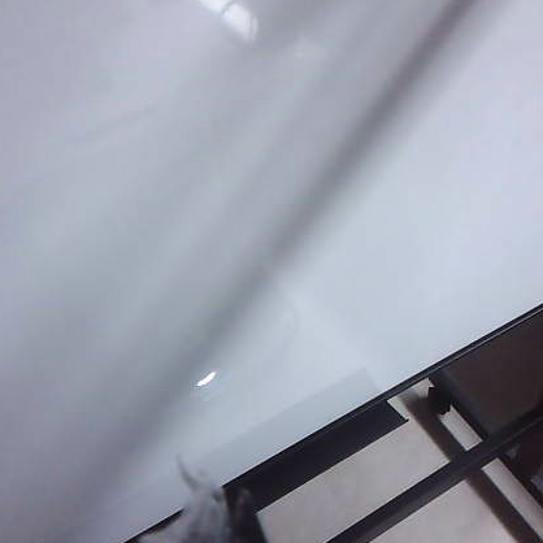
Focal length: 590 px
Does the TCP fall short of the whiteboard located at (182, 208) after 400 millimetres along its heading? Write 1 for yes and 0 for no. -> 0
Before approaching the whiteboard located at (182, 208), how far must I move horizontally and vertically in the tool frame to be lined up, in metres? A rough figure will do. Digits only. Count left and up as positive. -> (+0.05, -0.04)
